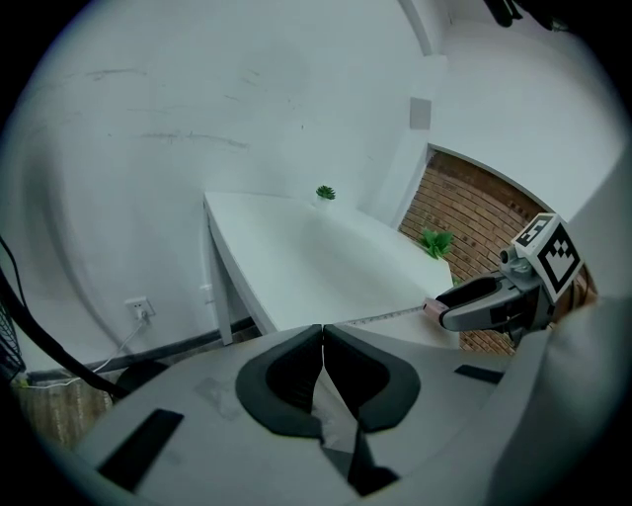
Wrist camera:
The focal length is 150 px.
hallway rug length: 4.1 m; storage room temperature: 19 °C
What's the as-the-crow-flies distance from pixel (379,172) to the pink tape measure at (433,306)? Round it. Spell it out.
Ninety-three centimetres.
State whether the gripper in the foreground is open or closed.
The gripper's fingertips are closed together.
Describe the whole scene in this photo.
A white table stands against a white wall, with a small green plant on it and more green leaves near its far right edge. Black gripper fingers are in the foreground, and at the right another gripper with a black-and-white marker cube is next to a small pinkish object at the end of a measuring strip. A brick wall section is behind on the right, and a wall outlet with a white cable is at the lower left.
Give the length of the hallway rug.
4.1 m
